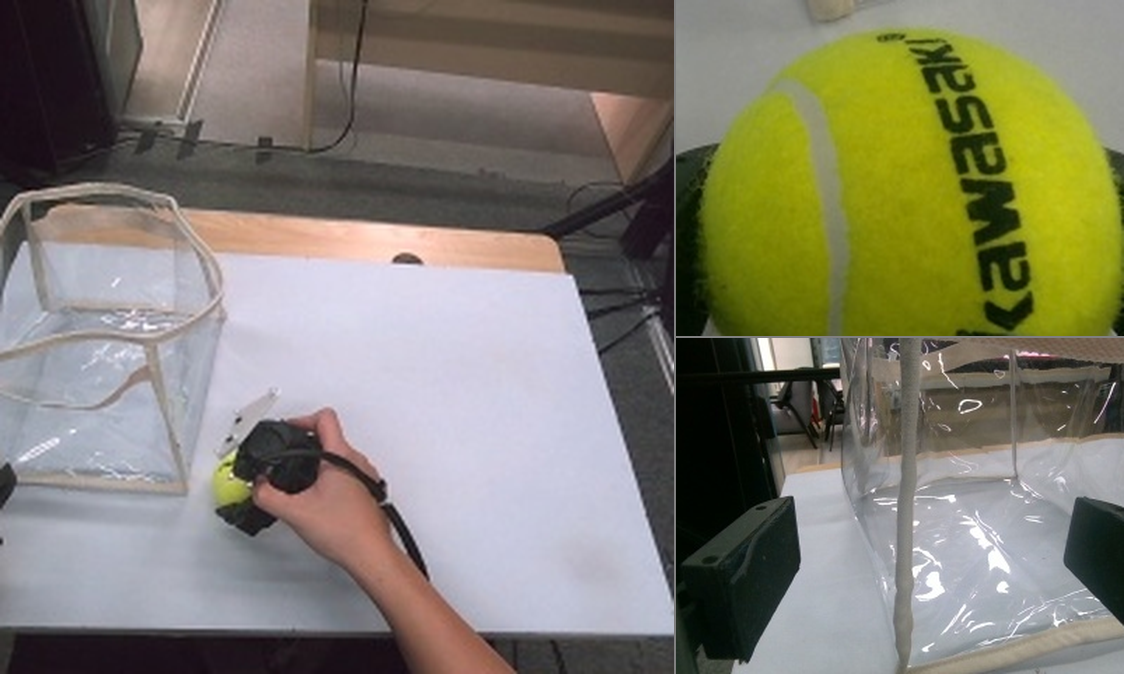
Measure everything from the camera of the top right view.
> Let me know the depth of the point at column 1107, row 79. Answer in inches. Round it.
5 in
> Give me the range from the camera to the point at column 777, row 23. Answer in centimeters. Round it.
13 cm
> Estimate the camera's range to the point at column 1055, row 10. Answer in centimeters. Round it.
13 cm
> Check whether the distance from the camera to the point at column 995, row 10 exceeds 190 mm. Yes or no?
No
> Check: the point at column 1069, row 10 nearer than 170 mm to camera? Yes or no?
Yes
